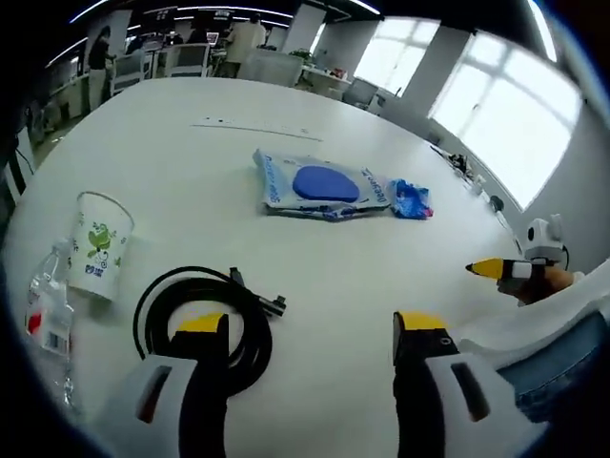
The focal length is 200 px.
**Question:** I want to know how far the spot at (390, 61) is from the spot at (333, 180). [m]
**Answer:** About 3.97m apart.

**Question:** From where this photo was taken, how far away is the spot at (395, 77), in m?
**Answer:** It's about 2.55m away.

**Question:** How far is the spot at (462, 140) from where the picture was taken, in m?
**Answer:** It's roughly 1.73m from the lens.

